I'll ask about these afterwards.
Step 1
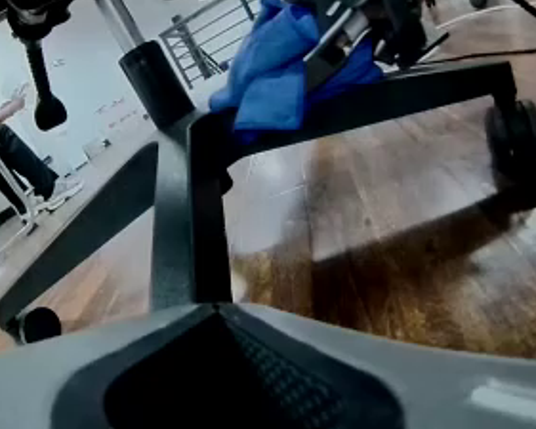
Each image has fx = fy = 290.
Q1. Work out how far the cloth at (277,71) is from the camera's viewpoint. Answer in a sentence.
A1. Looking through the camera, the cloth at (277,71) is about 19.6 centimeters away.

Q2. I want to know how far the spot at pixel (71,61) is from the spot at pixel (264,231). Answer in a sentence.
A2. Measured in 3D, the distance from the spot at pixel (71,61) to the spot at pixel (264,231) is 370.8 centimeters.

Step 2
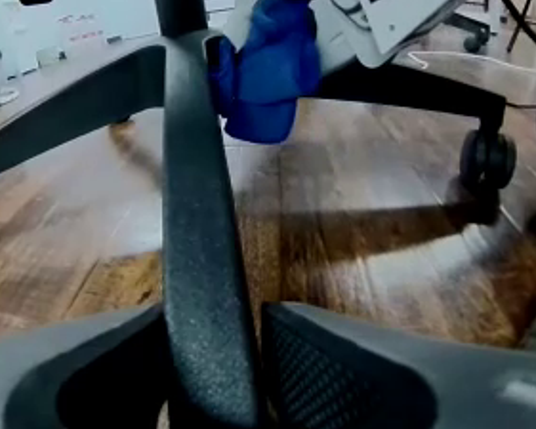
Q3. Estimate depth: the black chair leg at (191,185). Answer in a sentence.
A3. The depth at the black chair leg at (191,185) is 10.9 centimeters.

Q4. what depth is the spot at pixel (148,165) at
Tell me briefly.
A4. The depth of the spot at pixel (148,165) is 37.5 centimeters.

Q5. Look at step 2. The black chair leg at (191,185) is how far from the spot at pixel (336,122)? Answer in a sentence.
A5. distance from the spot at pixel (336,122) to the black chair leg at (191,185) is roughly 39.1 centimeters

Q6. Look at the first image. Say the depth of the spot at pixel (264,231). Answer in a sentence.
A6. The spot at pixel (264,231) is at a depth of 36.4 centimeters.

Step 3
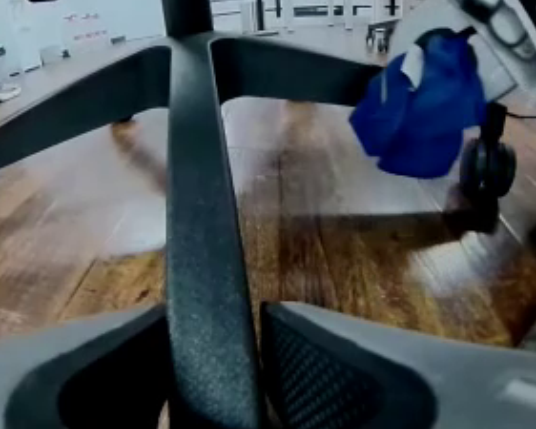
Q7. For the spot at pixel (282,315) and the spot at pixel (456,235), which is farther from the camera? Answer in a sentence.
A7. As for the spot at pixel (282,315) and the spot at pixel (456,235), the farther away is the spot at pixel (456,235).

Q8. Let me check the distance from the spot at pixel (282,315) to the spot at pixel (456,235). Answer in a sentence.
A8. The 3D distance between the spot at pixel (282,315) and the spot at pixel (456,235) comes to 24.0 centimeters.

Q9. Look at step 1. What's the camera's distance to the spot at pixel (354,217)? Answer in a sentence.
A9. The spot at pixel (354,217) appears at a camera distance of 31.3 centimeters.

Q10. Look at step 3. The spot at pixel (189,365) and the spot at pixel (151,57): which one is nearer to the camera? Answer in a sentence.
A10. Between the spot at pixel (189,365) and the spot at pixel (151,57), the one closer to the camera is the spot at pixel (189,365).

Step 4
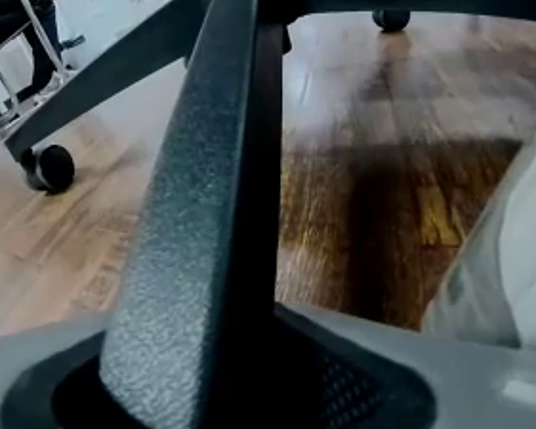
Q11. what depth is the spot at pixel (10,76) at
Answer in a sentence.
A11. In camera coordinates, the spot at pixel (10,76) has a depth of 157.9 centimeters.

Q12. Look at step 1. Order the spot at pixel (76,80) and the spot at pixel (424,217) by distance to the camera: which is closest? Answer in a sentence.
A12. Looking at the spot at pixel (76,80) and the spot at pixel (424,217), what sits nearer the lens is the spot at pixel (424,217).

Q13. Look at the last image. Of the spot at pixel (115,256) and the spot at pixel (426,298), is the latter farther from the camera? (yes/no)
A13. no

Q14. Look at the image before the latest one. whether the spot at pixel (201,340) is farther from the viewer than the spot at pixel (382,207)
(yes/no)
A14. no

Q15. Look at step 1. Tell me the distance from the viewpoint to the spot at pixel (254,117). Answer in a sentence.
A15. From the lens, the spot at pixel (254,117) is about 21.0 centimeters away.

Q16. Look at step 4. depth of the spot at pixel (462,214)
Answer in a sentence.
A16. The camera is separated from the spot at pixel (462,214) by 17.3 centimeters.

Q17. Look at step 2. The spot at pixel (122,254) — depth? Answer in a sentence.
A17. The camera sees the spot at pixel (122,254) at a depth of 25.0 centimeters.

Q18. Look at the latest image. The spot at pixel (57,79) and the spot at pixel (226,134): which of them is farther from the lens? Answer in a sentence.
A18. Between the spot at pixel (57,79) and the spot at pixel (226,134), the one lying at greater depth is the spot at pixel (57,79).

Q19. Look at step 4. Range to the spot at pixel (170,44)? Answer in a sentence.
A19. From where the picture was taken, the spot at pixel (170,44) is about 19.7 centimeters away.

